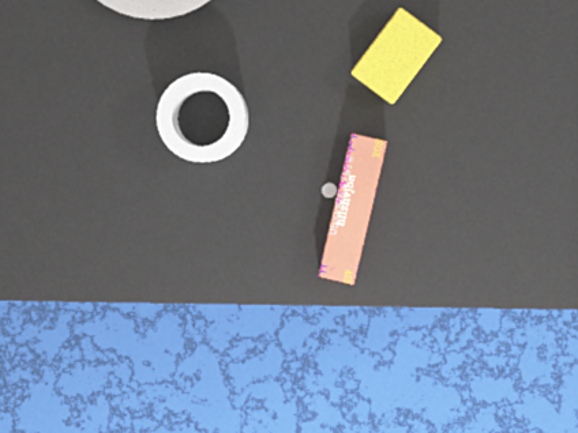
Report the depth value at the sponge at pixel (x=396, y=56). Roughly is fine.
1.3 metres.

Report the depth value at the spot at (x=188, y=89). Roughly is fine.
1.3 metres.

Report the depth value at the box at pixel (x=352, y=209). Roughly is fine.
1.3 metres.

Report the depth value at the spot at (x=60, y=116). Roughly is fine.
1.4 metres.

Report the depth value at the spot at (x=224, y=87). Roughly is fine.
1.3 metres.

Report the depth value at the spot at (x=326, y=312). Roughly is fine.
2.0 metres.

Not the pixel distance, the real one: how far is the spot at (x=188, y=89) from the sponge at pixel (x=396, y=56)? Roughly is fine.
0.3 metres.

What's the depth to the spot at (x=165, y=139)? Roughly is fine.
1.3 metres.

